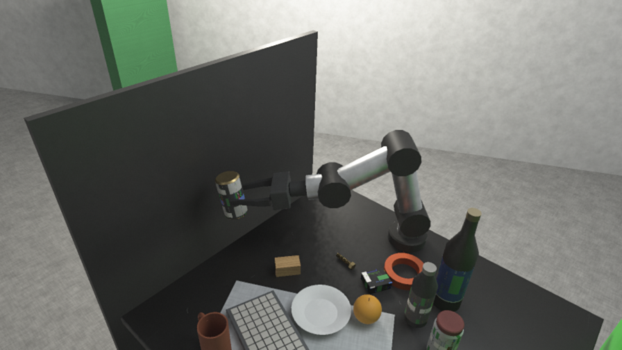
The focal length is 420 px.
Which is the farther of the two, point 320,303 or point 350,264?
point 350,264

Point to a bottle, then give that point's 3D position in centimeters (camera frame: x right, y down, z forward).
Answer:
(421, 296), at (25.5, 28.0, 96.6)

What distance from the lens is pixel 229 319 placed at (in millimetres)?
1030

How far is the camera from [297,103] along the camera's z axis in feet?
4.494

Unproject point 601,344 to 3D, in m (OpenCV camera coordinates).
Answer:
(1.289, 0.753, 1.862)

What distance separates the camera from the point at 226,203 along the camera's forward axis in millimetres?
1129

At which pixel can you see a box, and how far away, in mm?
[376, 280], 1114 mm

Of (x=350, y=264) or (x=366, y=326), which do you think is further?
(x=350, y=264)

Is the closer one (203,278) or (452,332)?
(452,332)

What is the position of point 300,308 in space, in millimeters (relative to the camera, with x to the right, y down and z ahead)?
(-27, 335, 1051)

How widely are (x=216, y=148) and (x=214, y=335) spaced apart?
1.614 feet

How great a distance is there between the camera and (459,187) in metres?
2.803

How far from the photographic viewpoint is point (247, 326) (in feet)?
3.272

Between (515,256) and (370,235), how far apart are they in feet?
4.562

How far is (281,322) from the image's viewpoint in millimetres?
1010

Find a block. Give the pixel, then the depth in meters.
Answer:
(287,266), 1.136 meters

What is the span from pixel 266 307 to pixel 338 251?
0.958 ft

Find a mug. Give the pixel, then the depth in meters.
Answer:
(212, 329), 0.949 meters

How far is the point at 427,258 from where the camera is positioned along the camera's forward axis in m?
1.222

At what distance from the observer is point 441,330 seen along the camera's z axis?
2.946 feet

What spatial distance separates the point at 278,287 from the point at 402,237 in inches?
15.54
